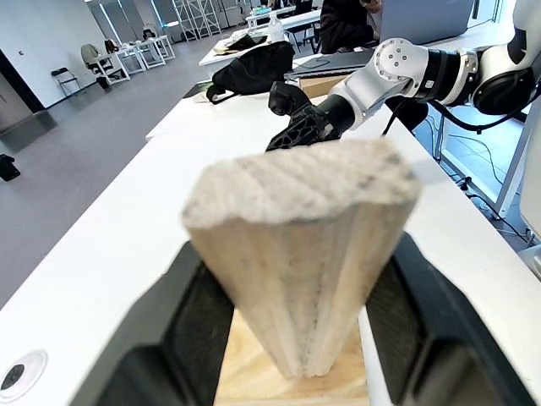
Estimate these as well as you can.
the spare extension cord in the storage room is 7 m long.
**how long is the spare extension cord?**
the spare extension cord is 7 m long.

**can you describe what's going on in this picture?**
a black gripper holds a pale wooden block over a white table, with a white and black robot arm, a black bag and a bright room with more tables behind it.

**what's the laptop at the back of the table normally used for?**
computer work and browsing

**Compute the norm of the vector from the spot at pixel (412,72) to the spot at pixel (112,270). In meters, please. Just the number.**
0.486

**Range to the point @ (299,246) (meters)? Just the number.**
0.056

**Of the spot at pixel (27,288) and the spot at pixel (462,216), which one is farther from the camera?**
spot at pixel (27,288)

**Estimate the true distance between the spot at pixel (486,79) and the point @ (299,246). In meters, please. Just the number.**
0.388

